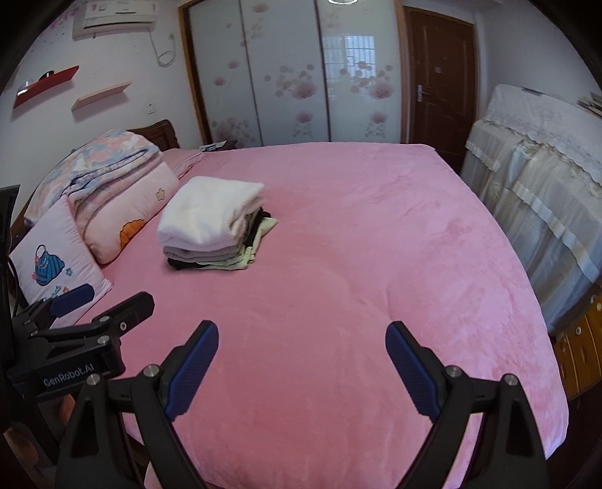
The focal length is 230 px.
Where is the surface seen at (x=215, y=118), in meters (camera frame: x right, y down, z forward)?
(-0.935, -1.512, 2.019)

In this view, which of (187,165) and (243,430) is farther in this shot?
(187,165)

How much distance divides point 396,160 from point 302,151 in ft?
1.857

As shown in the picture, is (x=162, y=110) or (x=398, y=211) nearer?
(x=398, y=211)

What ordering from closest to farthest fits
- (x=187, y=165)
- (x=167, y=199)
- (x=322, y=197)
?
(x=322, y=197)
(x=167, y=199)
(x=187, y=165)

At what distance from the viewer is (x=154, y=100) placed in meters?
1.336

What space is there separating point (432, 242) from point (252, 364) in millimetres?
555

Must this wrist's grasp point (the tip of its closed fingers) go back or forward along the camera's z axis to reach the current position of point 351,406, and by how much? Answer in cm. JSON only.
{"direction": "forward", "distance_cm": 18.1}

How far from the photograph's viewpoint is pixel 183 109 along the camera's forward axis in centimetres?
172.0

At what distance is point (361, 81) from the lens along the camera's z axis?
1.530 metres

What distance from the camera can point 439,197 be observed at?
752 mm

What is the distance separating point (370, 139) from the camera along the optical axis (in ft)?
6.232

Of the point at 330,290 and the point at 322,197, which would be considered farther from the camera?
the point at 322,197

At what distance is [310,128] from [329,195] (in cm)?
150.6

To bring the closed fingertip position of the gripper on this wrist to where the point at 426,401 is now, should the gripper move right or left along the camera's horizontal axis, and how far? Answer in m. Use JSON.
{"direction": "right", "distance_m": 0.046}

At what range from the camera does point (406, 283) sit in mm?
479

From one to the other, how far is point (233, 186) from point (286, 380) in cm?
57.3

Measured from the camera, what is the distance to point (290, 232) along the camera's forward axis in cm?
68.9

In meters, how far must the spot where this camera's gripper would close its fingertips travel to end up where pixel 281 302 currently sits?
0.363

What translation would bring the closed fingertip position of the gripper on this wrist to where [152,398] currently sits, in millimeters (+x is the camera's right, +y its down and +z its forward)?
(-52, 11, -74)

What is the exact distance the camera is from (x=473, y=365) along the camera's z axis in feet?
1.033

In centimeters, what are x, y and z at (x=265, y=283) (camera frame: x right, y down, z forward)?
(-8.6, 5.6, 53.2)

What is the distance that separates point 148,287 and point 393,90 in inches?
87.79

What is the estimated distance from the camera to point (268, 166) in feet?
3.863

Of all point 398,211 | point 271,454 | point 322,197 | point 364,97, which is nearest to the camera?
point 271,454

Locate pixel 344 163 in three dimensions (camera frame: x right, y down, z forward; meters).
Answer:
(0.216, -0.479, 1.076)

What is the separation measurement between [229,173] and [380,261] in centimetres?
101.2
